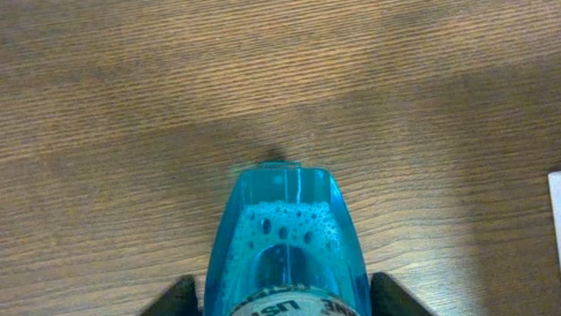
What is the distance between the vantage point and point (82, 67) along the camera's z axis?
215 mm

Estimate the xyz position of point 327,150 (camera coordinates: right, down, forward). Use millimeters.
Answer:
(27, -4, 217)

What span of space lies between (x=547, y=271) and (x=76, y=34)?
0.309 metres

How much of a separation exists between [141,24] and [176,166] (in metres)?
0.084

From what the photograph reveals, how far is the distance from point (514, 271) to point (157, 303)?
0.219m

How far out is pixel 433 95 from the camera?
21.7 centimetres

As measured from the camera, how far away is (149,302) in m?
0.214

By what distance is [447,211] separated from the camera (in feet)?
0.710

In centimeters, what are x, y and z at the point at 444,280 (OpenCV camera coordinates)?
(9.6, 7.2, 21.6)

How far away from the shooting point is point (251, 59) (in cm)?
21.7

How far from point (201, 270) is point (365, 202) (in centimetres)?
10.3

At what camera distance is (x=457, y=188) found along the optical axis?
0.216 meters

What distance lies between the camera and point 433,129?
21.6 centimetres

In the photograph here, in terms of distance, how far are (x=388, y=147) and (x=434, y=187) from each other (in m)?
0.036

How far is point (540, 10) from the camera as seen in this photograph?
0.715 ft

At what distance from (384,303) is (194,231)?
15.5cm

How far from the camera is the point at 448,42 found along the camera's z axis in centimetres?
21.7

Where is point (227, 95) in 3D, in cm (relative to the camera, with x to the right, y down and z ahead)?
(-3.0, -3.6, 21.6)
